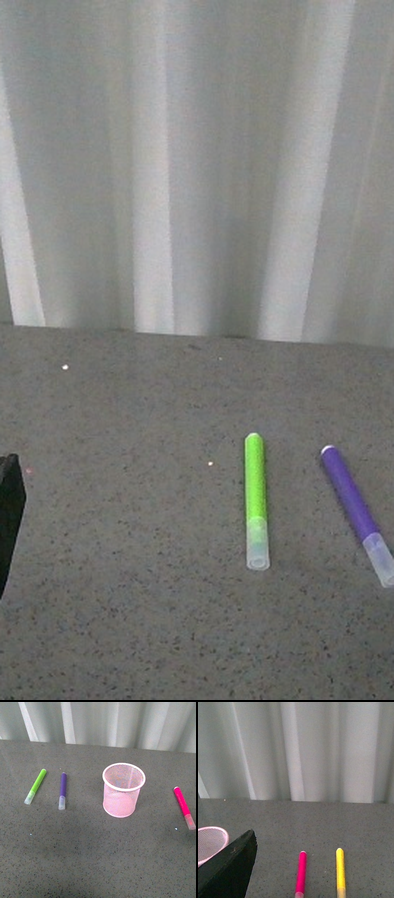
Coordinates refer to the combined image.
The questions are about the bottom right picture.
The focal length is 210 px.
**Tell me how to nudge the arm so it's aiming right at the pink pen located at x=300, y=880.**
left: 4.9 cm and down: 26.9 cm

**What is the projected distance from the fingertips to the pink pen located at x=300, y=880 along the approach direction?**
around 17.6 cm

